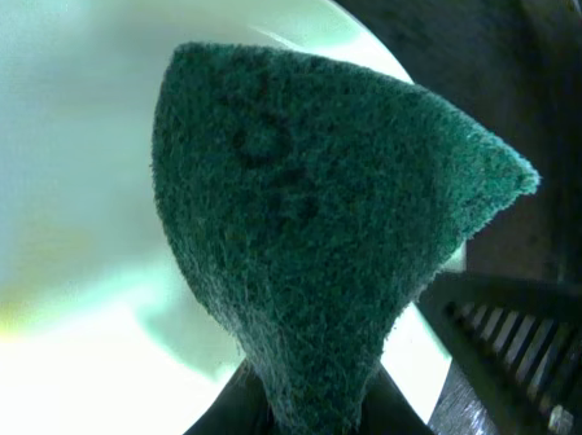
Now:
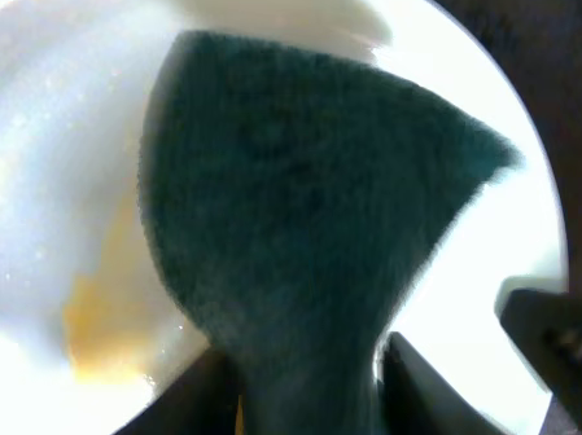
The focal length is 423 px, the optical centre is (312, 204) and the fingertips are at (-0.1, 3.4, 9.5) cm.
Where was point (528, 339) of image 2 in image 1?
[434, 311]
